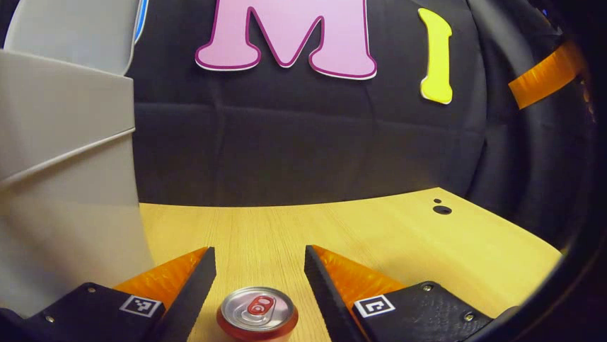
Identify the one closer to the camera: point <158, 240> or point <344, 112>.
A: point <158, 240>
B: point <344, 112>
A
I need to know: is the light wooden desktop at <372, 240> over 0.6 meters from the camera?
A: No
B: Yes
A
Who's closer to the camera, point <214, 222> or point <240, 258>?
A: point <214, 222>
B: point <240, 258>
B
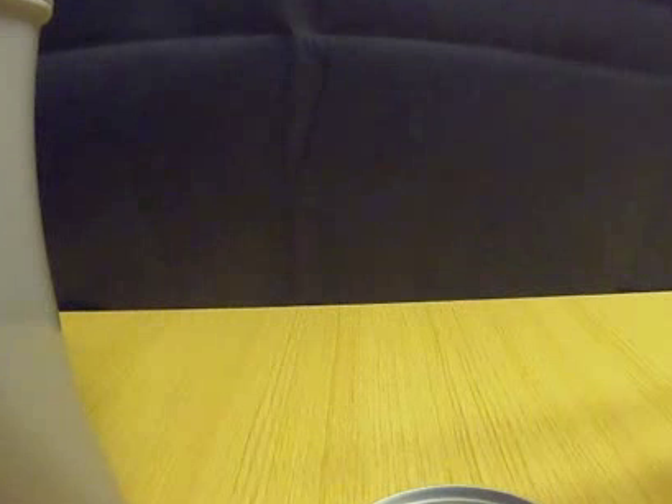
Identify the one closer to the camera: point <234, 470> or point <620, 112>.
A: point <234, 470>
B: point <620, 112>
A
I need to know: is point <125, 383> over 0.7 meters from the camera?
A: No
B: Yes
A
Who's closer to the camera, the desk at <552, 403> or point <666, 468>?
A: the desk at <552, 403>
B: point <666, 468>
B
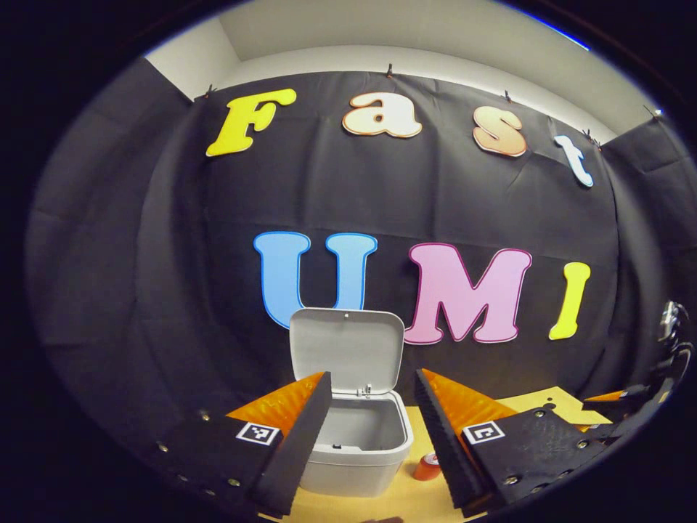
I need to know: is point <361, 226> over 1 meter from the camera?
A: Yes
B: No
B
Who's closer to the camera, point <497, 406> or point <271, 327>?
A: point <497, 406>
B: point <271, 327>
A
